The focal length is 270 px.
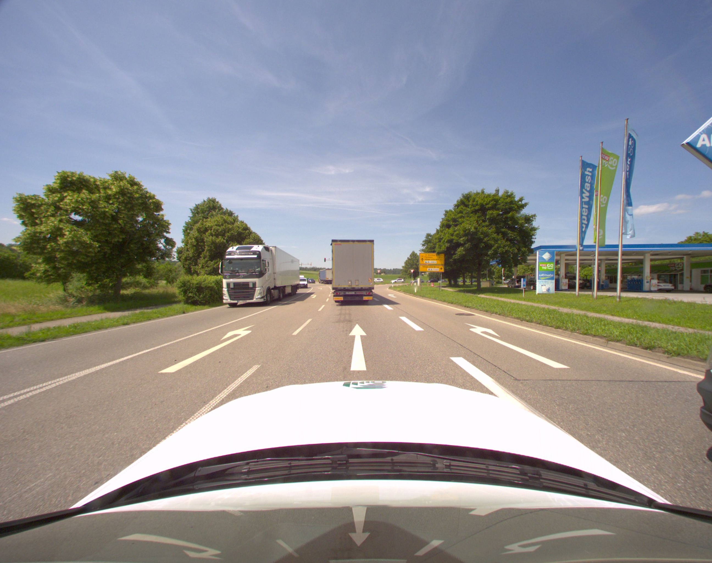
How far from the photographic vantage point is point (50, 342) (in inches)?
286

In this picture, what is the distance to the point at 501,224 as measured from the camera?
26850mm

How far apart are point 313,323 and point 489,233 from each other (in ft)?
75.7

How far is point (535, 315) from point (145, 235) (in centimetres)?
2490

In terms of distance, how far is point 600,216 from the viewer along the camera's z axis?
54.8 feet

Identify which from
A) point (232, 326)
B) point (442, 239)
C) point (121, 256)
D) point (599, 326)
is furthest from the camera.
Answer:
point (442, 239)

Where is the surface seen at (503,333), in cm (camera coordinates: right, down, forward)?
(397, 147, 745)

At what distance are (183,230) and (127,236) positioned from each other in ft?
89.9

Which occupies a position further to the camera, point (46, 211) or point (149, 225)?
point (149, 225)

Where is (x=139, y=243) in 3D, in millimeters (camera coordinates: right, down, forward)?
(-15615, -2526, 18740)

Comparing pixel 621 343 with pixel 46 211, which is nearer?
pixel 621 343

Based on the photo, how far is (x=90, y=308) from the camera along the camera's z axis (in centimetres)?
1452

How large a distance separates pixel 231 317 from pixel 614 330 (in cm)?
1285

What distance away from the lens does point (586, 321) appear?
7438 mm

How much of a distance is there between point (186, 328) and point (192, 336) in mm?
1830

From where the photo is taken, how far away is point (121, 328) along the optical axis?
9.35 m

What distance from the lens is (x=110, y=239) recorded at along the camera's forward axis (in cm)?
1607

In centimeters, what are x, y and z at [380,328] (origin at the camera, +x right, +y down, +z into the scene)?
(61, 154, 851)

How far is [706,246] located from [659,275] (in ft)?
43.0

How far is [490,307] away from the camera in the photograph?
11.7 m

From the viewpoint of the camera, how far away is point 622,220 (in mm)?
14433

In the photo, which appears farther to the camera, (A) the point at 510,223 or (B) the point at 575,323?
(A) the point at 510,223

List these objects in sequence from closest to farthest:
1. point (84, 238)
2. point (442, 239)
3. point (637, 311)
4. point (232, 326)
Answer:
point (232, 326) → point (637, 311) → point (84, 238) → point (442, 239)
